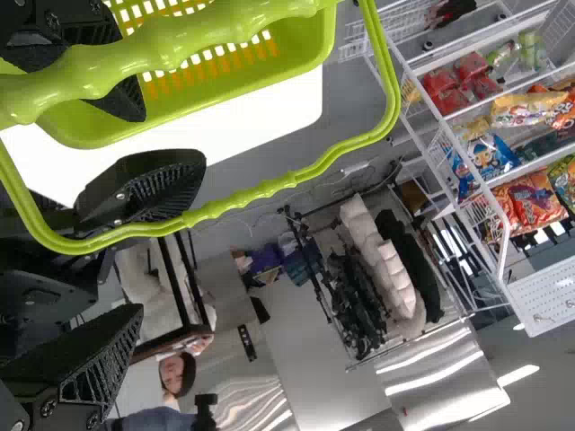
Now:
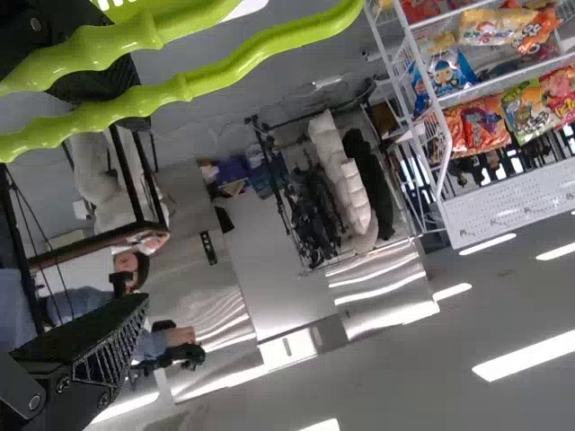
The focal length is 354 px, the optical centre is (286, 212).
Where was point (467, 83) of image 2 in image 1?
[508, 163]
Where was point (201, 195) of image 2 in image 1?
[236, 286]
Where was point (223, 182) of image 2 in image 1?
[257, 272]
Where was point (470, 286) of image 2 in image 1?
[537, 368]
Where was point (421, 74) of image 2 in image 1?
[463, 159]
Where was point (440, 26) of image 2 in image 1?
[472, 114]
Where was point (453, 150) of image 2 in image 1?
[509, 230]
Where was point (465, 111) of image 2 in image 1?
[512, 189]
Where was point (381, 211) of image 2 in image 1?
[426, 292]
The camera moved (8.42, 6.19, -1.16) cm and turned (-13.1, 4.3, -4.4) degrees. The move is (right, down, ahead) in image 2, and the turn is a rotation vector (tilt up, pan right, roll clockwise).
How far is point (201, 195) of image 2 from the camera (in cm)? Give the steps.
Match in image 1: (236, 286)
Lens distortion: small
Corrected for the turn = (236, 286) rotated by (13.1, -4.3, 4.4) degrees = (207, 199)
Parallax in x = 207 − 201 = 6 px, too small to triangulate
Depth by eye ≈ 380.1 cm
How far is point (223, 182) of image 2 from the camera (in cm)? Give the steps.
Match in image 1: (257, 272)
Lens distortion: small
Corrected for the turn = (257, 272) rotated by (13.1, -4.3, 4.4) degrees = (229, 187)
Parallax in x = 229 − 223 = 6 px, too small to triangulate
Depth by eye ≈ 418.8 cm
